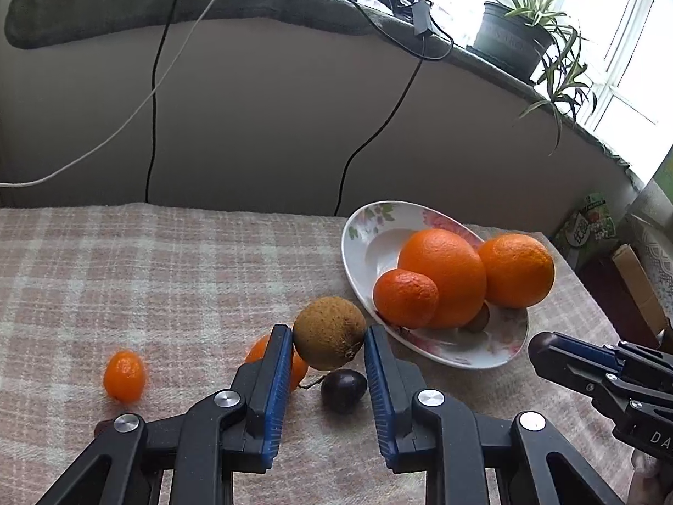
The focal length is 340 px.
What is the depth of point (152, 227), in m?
0.240
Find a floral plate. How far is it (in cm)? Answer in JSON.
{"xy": [376, 231], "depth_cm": 29.2}
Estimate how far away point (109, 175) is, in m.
0.340
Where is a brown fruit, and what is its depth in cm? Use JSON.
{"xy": [330, 327], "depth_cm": 11.6}
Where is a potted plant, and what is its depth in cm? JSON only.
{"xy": [528, 33], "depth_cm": 40.5}
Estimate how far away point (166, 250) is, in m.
0.232
